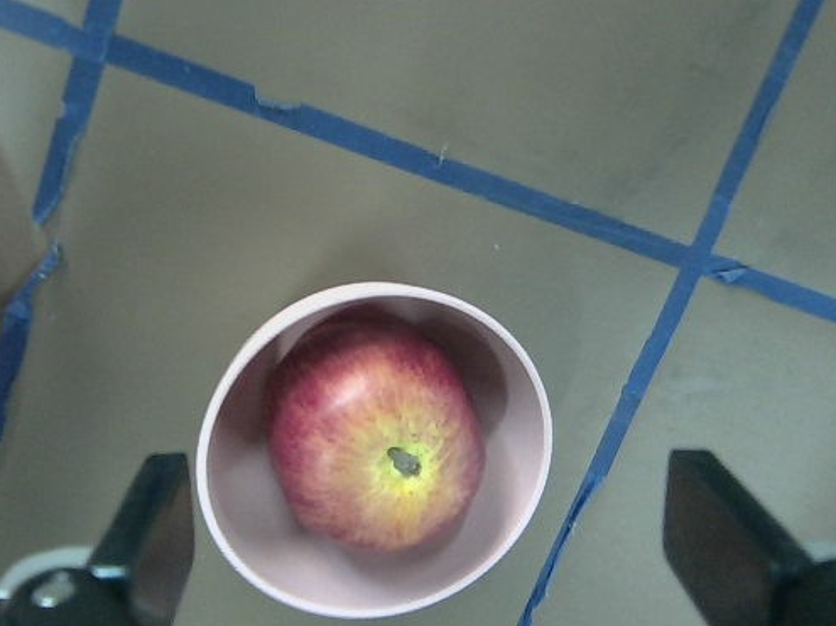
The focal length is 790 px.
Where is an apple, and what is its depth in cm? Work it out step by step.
Position in the image: (375, 432)
Edges: (326, 320), (416, 545)
Size in pixels = √((416 - 326)² + (545 - 320)²) = 242 px
Physical size ≈ 8.0 cm
Distance from the camera = focal length · physical size / size in pixels = 790 · 8.0 / 242 = 26.1 cm
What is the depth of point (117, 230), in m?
0.276
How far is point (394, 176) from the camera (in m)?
0.289
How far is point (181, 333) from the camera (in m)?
0.291
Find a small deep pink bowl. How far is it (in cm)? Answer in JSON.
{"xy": [304, 571], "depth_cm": 27.4}
